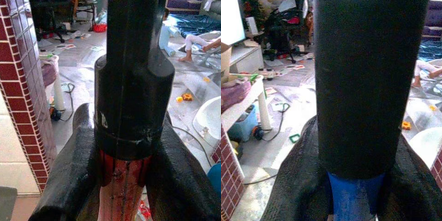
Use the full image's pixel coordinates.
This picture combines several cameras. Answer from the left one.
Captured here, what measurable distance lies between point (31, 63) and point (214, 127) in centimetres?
109.1

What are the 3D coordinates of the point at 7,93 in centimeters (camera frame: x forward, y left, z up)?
(48.5, 27.0, 4.6)

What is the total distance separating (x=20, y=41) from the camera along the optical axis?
44.1 centimetres

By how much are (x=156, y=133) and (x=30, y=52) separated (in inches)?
21.23

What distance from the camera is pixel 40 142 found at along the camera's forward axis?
0.616 m

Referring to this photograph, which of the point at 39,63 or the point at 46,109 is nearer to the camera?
the point at 39,63

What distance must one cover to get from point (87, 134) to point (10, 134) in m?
0.610

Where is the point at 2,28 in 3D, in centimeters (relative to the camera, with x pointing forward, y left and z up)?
(38.7, 22.9, 17.2)

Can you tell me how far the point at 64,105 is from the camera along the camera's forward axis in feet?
4.402

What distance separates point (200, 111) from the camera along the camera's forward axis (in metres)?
1.223

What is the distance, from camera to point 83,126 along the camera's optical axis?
0.074 m

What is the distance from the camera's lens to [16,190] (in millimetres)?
826

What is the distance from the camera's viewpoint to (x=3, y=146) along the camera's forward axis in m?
0.629

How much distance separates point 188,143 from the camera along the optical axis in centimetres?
113.2

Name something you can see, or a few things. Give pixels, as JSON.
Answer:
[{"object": "black cap", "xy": [133, 69]}]

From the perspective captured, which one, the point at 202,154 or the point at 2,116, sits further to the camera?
the point at 202,154

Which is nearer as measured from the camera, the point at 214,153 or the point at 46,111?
the point at 46,111

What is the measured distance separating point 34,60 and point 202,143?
1.031 metres
